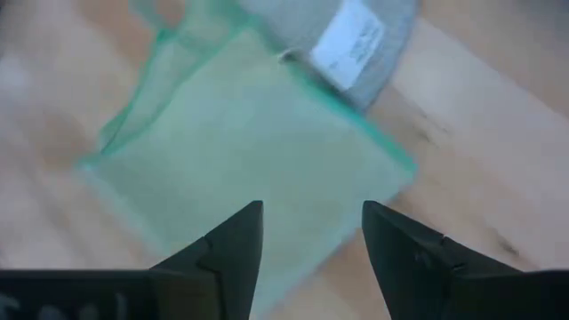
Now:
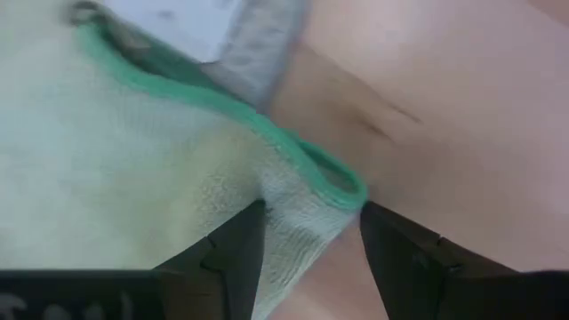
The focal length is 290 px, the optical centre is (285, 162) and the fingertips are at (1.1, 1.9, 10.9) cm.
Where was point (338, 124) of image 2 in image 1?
[402, 130]
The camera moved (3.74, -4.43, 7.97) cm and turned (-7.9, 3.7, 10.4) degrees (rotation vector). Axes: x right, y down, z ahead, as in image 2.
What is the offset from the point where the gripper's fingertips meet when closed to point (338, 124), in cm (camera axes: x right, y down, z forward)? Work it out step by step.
Match in image 1: (402, 130)
Lens distortion: small
Corrected for the turn = (402, 130) rotated by (7.9, -3.7, -10.4) degrees = (373, 71)
Shift in y = 71 - 124 = -53 px
Pixels from centre = 71 - 162 = -91 px
Depth = (focal length × move down - pixels from centre × move ahead) / shift = (290 × (-4.43) - (-91) × 7.97) / (-53) = (-1284.7 - (-725.27)) / (-53) = -559.43 / (-53) = 10.6 cm
Right of the camera = (x - centre x) × depth / focal length = (338 - 285) × 10.6 / 290 = 1.9 cm
Down from the camera = (y - centre y) × depth / focal length = (124 - 162) × 10.6 / 290 = -1.4 cm
From the fingertips = (right, down, depth) - fingertips = (1.9, -1.4, 10.6) - (1.1, 1.9, 10.9) = (0.8, -3.3, -0.3) cm
Would closing now pinch that exact spot? no
